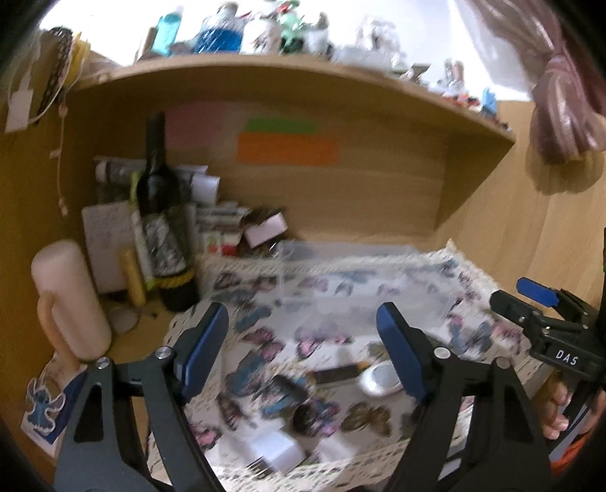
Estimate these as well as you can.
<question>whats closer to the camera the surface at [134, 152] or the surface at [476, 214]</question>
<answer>the surface at [134, 152]</answer>
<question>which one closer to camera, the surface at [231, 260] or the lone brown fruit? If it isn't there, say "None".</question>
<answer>None</answer>
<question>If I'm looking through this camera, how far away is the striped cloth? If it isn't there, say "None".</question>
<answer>None</answer>
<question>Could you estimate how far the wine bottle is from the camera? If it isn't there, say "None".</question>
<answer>0.261 m</answer>
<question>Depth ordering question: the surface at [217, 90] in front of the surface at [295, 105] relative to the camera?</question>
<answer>yes</answer>
